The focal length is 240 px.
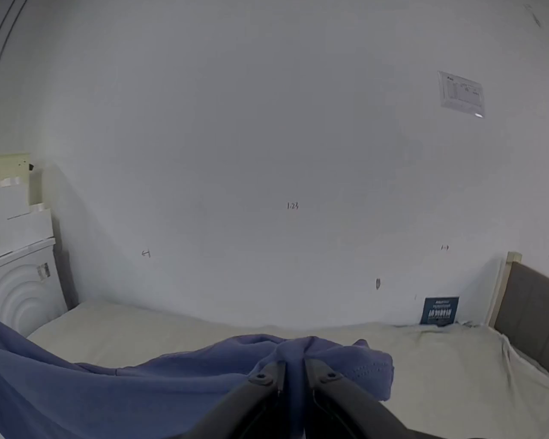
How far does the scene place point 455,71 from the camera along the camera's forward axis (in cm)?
69.7

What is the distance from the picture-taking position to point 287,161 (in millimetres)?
844

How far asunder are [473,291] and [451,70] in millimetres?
947

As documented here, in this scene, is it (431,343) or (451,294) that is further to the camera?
(451,294)

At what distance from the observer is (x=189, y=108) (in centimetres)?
86.7

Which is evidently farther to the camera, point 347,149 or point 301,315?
point 301,315

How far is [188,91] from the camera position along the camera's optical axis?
859mm

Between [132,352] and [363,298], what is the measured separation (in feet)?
2.863

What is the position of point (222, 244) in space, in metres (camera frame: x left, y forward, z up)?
(0.198, 0.912, -0.091)

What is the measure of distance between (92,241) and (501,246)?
1.918m

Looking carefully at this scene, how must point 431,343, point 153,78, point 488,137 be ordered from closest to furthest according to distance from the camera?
1. point 431,343
2. point 488,137
3. point 153,78

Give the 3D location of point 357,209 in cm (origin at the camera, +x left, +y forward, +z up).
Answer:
(-29.0, 82.9, 4.1)

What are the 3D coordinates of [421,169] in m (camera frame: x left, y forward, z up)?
(-0.527, 0.776, 0.201)

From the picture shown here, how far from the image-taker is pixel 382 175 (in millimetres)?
802

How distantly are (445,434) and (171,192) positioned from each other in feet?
3.810

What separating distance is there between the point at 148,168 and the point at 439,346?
1.297m

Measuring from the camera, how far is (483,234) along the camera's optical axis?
2.478 ft

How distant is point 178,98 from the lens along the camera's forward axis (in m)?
0.868

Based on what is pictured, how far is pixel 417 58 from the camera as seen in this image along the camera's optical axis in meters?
0.720

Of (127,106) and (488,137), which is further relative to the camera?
(127,106)

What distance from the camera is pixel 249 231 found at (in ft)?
2.925

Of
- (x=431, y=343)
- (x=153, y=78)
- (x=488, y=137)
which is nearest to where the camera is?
(x=431, y=343)

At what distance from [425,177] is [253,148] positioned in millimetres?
630
